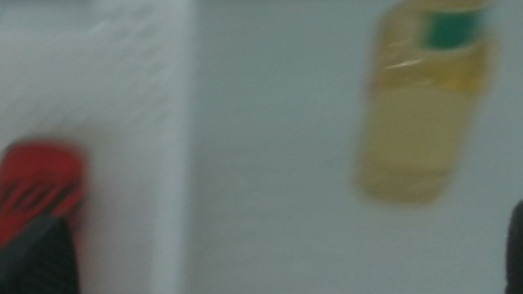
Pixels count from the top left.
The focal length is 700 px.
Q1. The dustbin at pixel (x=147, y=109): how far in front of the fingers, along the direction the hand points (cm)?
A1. 32.6 cm.

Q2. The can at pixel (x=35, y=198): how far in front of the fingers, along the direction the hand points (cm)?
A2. 27.5 cm.

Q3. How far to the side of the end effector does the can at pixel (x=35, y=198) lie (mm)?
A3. Left 147 mm.

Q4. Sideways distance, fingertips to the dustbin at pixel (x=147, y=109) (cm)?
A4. Left 8.5 cm.

